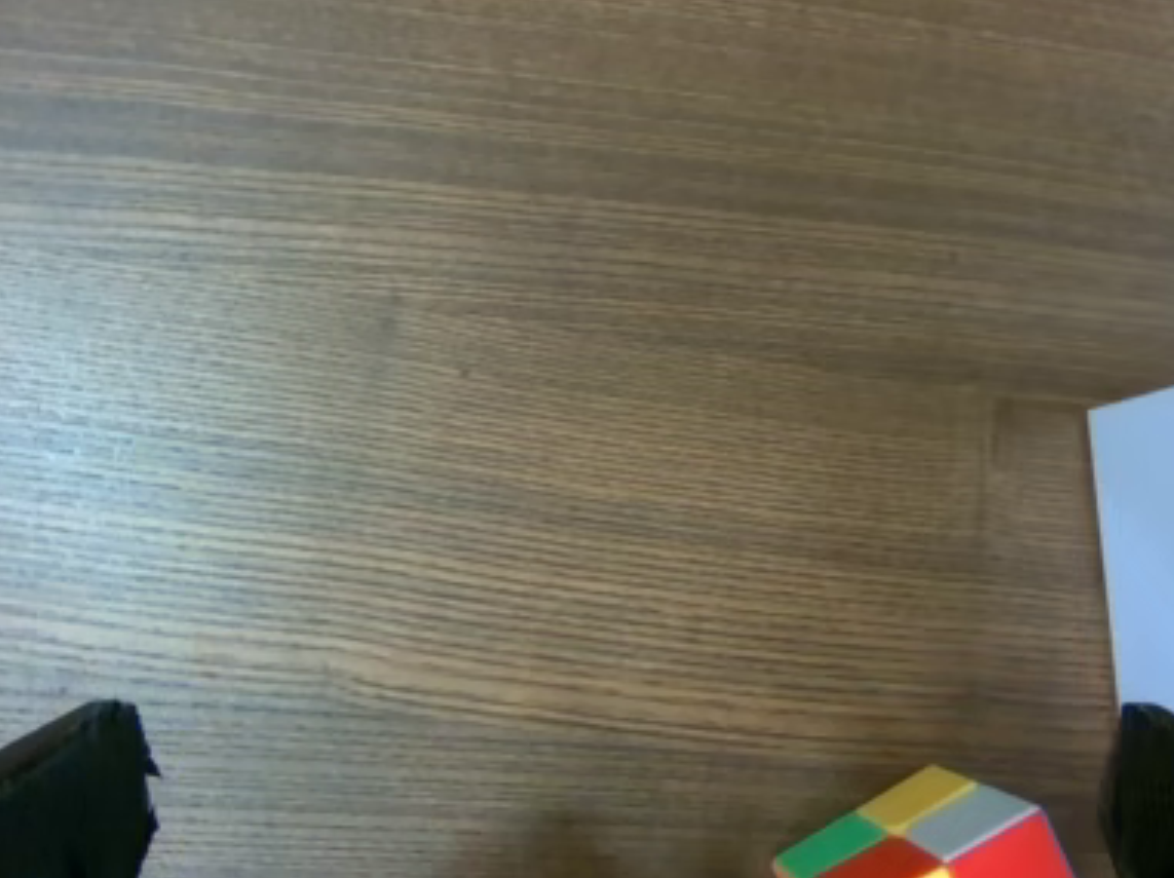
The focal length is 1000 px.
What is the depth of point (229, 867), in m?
0.230
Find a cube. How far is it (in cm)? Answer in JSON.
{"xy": [932, 873], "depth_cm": 20.2}
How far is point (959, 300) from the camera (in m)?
0.281
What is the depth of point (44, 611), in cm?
23.5
